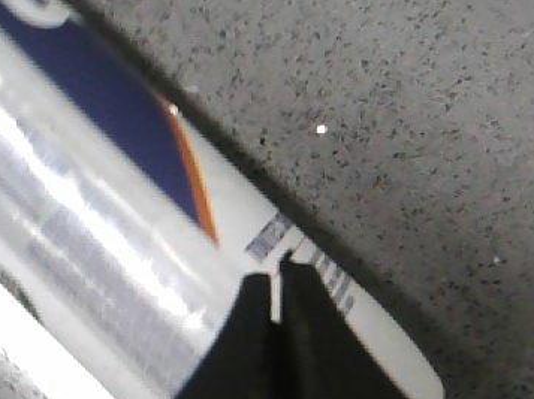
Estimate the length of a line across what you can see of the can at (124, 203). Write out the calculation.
Actual span ≈ 7.0 cm
Edges: (25, 304), (196, 130)
Span in pixels = √((196 − 25)² + (304 − 130)²) = 244 px
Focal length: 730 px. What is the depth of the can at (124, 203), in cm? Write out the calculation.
Depth = focal length × actual span / span in pixels = 730 × 7.0 / 244 = 20.9 cm
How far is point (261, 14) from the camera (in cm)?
29.0
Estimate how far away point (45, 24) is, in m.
0.218
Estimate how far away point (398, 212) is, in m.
0.279
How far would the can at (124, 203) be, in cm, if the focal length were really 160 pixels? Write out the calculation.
Depth = focal length × actual span / span in pixels = 160 × 7.0 / 244 = 4.6 cm
